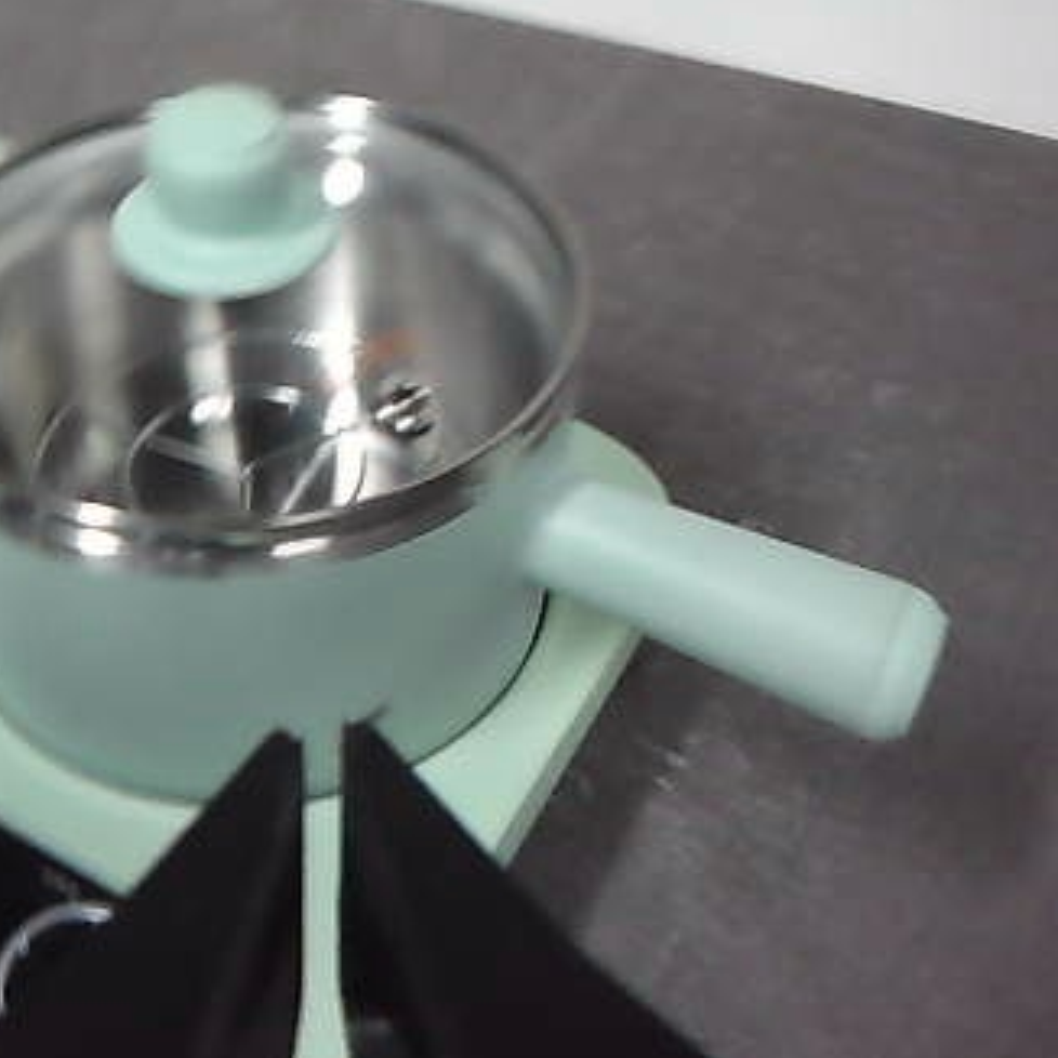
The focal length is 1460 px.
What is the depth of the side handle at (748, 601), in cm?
28.2
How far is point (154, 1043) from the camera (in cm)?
7.6
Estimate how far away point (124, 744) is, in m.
0.324
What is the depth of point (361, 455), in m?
0.356
